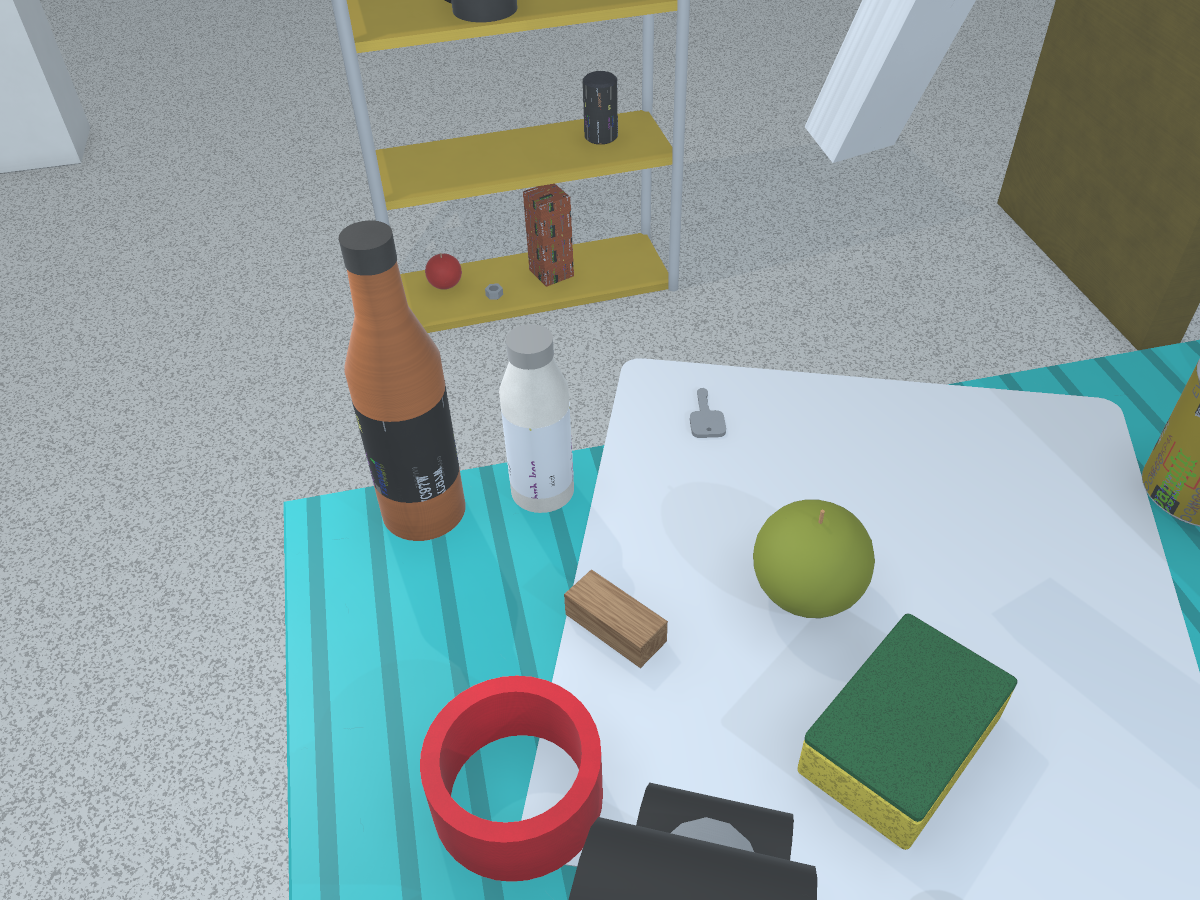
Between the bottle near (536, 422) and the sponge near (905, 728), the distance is 1.0 ft.
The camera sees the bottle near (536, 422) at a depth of 2.2 ft.
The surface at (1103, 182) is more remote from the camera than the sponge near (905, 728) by 4.8 ft.
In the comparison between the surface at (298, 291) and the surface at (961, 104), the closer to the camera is the surface at (298, 291).
